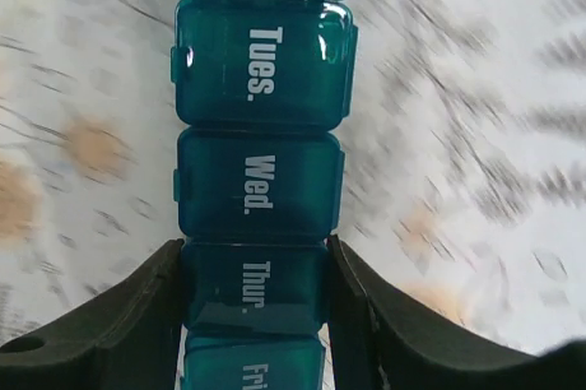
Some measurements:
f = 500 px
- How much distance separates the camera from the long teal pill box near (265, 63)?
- 110 mm
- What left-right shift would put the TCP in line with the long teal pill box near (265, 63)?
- 2 mm to the right
